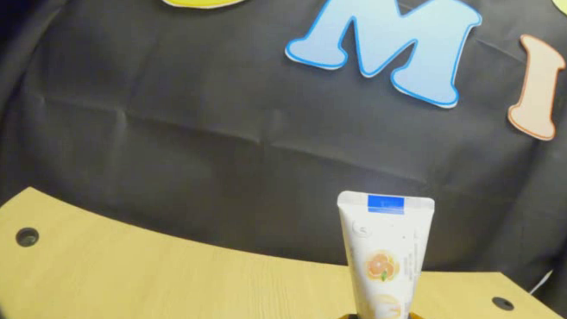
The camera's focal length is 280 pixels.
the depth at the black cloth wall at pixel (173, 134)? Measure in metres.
0.558 m
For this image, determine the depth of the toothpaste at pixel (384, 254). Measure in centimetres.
8.4 cm
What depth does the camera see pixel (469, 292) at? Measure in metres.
0.420 m
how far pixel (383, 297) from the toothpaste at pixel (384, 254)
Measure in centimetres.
2.0 cm
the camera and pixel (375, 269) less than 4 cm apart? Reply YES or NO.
NO
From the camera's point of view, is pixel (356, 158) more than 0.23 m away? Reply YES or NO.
YES
